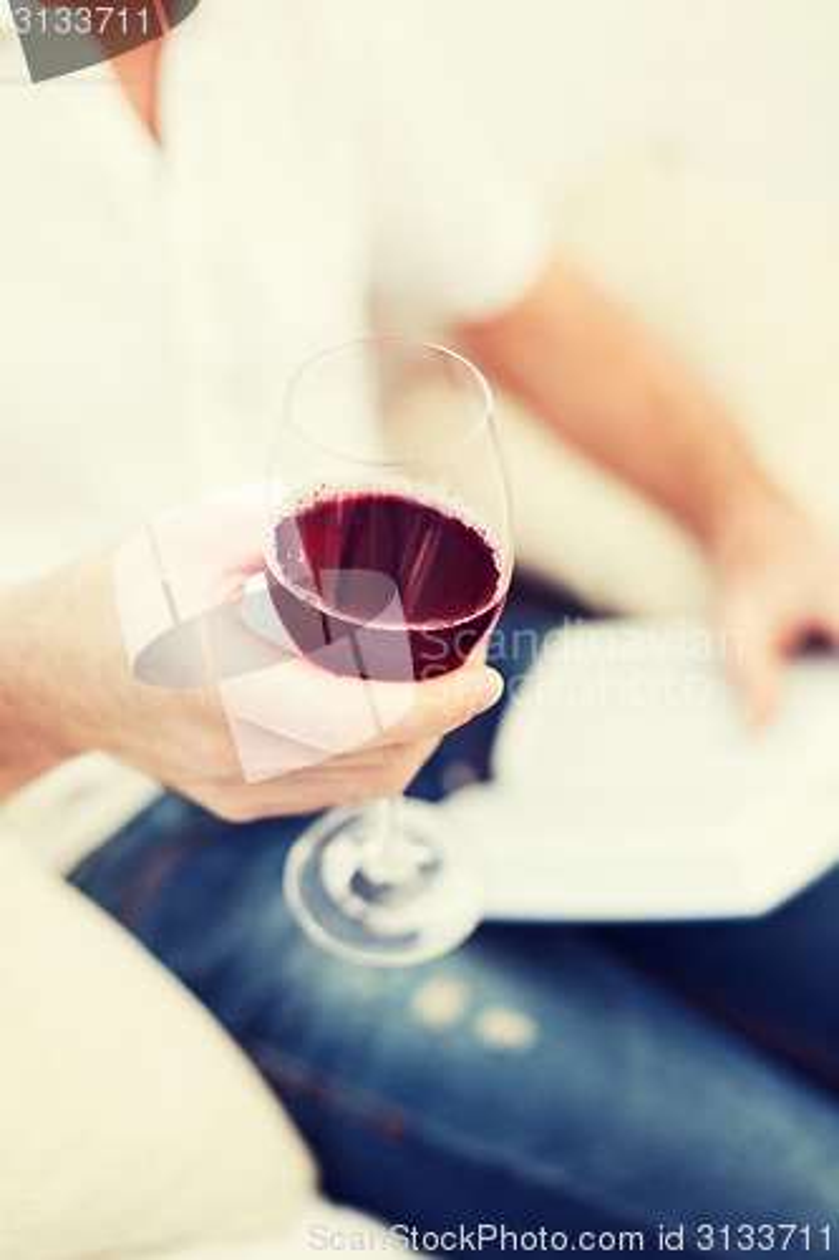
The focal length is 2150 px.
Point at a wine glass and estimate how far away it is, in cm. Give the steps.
Location: (386, 611)
Endpoints: (381, 963), (391, 343)
Size in pixels = √((391 - 381)² + (963 - 343)²) = 620 px
True size ≈ 20.5 cm
Distance from the camera = focal length × true size / size in pixels = 2150 × 20.5 / 620 = 71.1 cm
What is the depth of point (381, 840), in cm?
90.2
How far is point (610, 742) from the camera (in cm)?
93.9
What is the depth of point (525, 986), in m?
0.86
